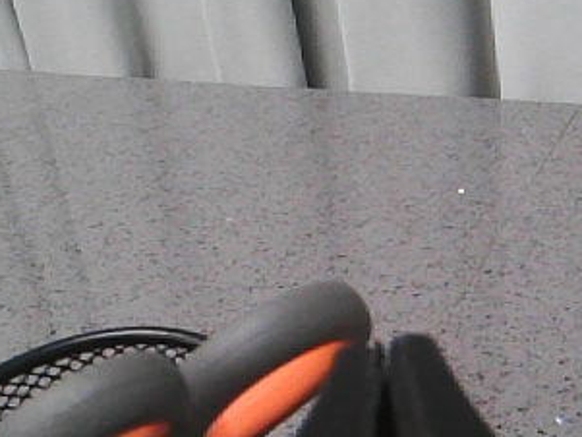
the depth at pixel 200,262? No need to be exact.

0.51 meters.

Pixel 250,308 is how far from pixel 321,327? No need to be exact.

0.29 meters.

Figure out whether pixel 250,308 or pixel 155,432 is nearer the camera.

Pixel 155,432.

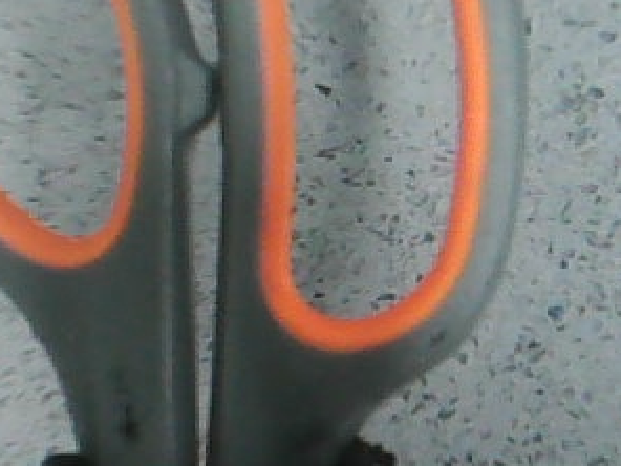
the depth at pixel 502,366? No need to be exact.

0.22 meters.

Pixel 353,252 is how far from pixel 401,269? No need to be exact.

0.01 meters.

Figure out whether pixel 257,231 or pixel 426,215 is nearer the camera.

Pixel 257,231.

